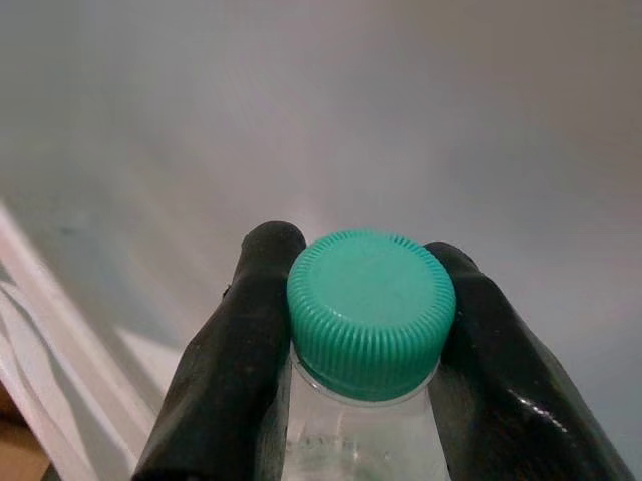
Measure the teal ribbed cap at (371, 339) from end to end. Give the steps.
Real size ≈ 3.1 cm
Endpoints: (371, 230), (371, 400)
Size in the image = 400 - 230 = 170 px
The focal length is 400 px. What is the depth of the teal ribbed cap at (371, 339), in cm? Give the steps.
Distance from the camera = focal length × real size / size in the image = 400 × 3.1 / 170 = 7.3 cm
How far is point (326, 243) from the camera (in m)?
0.078
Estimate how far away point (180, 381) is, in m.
0.059
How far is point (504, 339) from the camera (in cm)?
6.2
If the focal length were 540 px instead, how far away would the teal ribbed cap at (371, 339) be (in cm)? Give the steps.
Distance from the camera = focal length × real size / size in the image = 540 × 3.1 / 170 = 9.8 cm
